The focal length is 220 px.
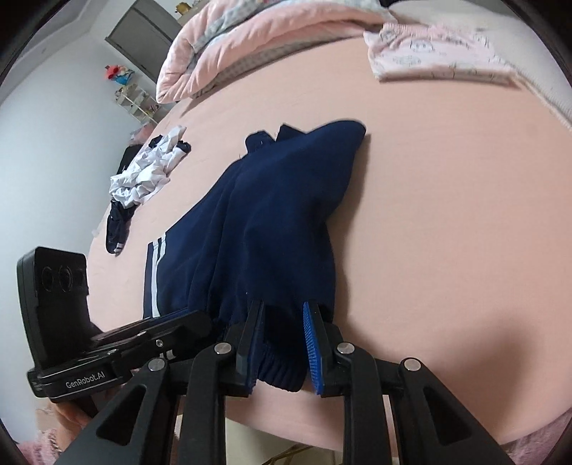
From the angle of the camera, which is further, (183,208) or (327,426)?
(183,208)

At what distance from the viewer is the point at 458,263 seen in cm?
10.9

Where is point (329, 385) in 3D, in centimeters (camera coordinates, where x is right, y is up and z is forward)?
(1.3, -4.5, 6.1)

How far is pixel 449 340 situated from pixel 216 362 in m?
0.123

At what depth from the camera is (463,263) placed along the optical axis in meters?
0.107

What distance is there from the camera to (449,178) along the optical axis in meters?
0.133

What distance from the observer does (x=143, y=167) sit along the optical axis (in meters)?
0.440

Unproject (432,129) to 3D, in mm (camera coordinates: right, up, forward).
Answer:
(140, 114, 157)

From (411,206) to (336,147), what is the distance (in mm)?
79

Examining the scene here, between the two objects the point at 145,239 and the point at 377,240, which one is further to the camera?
the point at 145,239

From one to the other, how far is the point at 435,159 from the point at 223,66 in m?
0.739

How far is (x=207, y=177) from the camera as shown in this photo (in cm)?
32.0

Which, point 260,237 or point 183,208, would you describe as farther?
point 183,208

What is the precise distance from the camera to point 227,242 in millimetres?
157

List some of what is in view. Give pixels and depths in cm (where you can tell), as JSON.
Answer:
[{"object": "folded pale pink printed garment", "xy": [435, 49]}, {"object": "rolled pink duvet", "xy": [250, 39]}, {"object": "pink bed", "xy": [446, 214], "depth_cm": 12.5}]

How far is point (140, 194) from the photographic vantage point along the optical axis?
0.444m

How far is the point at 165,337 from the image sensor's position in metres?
0.116

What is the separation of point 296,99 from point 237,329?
35.2 centimetres
